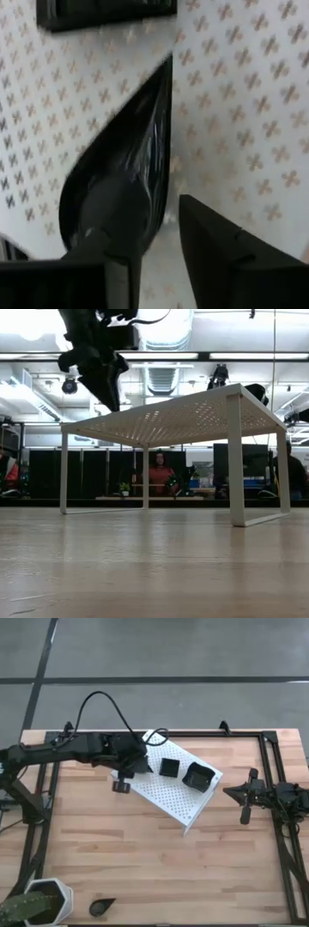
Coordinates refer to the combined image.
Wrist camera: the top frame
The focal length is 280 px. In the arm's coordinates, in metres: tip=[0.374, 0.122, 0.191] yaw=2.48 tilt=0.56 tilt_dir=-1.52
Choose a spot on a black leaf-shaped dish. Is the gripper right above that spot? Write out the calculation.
Black leaf-shaped dish: pixel (123, 172)
Going straight down, the gripper lands at: (170, 203)
Offset right in the picture ≈ -0.020 m
Offset up in the picture ≈ 0.014 m
Picture right, in the arm's axes = (cos(yaw), sin(yaw)) = (cos(2.48), sin(2.48)) = (-0.789, 0.614)
Picture up, in the arm's axes = (-sin(yaw), cos(yaw)) = (-0.614, -0.789)
Move = offset right · picture right + offset up · picture up = -0.020 · (-0.789, 0.614) + 0.014 · (-0.614, -0.789) = (0.007, -0.023) m
Target = tip + move = (0.374, 0.122) + (0.007, -0.023) = (0.381, 0.099) m
Length of the move = √(0.007² + (-0.023)²) = 0.024 m
Lined up (within 0.02 m)? 0.024 ≥ 0.02, so no
